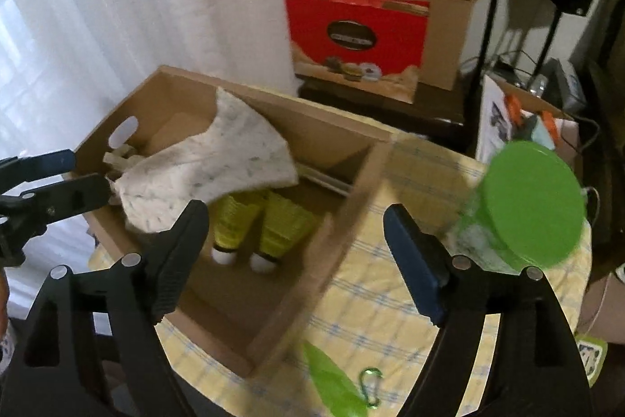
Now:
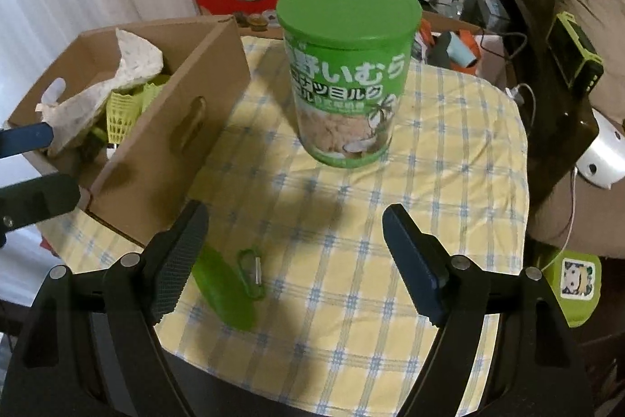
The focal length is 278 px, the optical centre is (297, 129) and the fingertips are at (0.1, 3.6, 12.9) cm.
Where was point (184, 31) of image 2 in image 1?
[326, 131]
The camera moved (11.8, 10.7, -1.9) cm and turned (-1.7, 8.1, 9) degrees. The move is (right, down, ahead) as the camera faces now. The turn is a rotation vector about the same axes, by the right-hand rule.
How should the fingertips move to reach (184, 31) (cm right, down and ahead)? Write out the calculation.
Match in image 1: (326, 131)
Lens distortion: too large to triangulate
Depth by eye ≈ 29.6 cm
Right of the camera ≈ -13.3 cm
Down from the camera ≈ -11.6 cm
From the fingertips = (right, down, depth) − fingertips = (-13.3, -11.6, 29.6) − (0.1, 3.6, 12.9) = (-13.4, -15.2, 16.7) cm
Between the fingers? no
